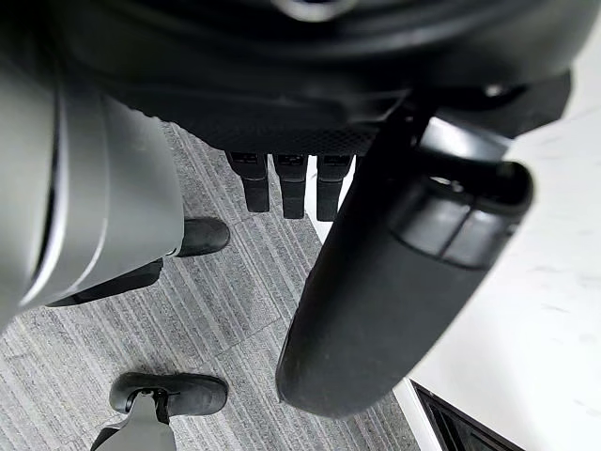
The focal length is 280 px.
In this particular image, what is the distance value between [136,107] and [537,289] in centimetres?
27.0

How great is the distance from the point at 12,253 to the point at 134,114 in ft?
0.216

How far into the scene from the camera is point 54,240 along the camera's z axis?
8.4cm

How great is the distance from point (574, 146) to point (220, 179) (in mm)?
507

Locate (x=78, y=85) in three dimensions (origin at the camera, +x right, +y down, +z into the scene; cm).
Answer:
(-6.8, -4.5, 8.0)

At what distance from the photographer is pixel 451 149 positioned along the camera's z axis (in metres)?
0.041

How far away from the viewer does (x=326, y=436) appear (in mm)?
579

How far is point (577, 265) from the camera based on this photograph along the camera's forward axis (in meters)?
0.182

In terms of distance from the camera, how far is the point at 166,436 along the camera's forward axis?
0.376 meters

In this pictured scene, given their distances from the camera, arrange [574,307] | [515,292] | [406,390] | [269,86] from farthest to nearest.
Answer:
[406,390] > [515,292] > [574,307] > [269,86]

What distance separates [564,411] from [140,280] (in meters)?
0.392

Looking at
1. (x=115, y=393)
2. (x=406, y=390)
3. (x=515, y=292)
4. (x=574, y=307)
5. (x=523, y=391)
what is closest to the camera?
(x=574, y=307)

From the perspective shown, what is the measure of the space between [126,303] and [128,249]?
0.454 metres

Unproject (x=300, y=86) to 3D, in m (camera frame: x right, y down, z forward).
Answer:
(-0.002, -0.026, 0.047)

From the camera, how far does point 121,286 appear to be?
23.1cm

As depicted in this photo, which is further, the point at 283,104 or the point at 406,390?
the point at 406,390

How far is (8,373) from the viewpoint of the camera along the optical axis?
1.452 ft

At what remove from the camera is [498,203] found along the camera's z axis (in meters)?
0.039

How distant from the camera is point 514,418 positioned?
12.21 inches

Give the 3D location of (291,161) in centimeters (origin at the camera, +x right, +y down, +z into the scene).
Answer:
(-0.9, -3.2, 11.6)

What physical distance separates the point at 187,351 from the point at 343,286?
0.559m

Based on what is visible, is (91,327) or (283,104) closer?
(283,104)
